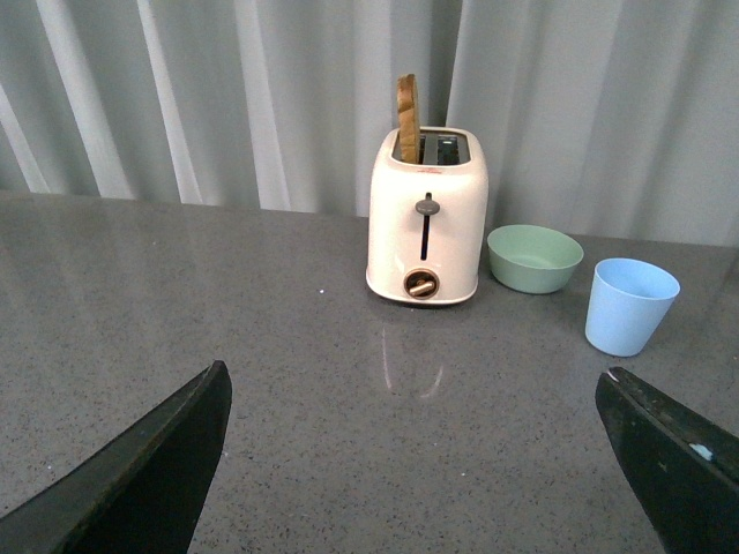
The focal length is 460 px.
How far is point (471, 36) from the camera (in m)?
0.588
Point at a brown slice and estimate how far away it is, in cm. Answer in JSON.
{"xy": [407, 83], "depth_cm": 50.4}
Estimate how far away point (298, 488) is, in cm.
34.4
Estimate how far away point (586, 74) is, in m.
0.602
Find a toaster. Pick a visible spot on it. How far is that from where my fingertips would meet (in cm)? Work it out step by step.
Where the fingertips would meet: at (409, 380), depth ≈ 10.2 cm
Toaster: at (427, 204), depth ≈ 45.1 cm
Ahead = object depth - fingertip depth = 45.1 - 10.2 = 34.9 cm
Right of the fingertips ≈ 4.9 cm
Down from the fingertips ≈ -9.8 cm
Distance = √(ahead² + right² + down²) = √(34.9² + 4.9² + (-9.8)²) = 36.6 cm
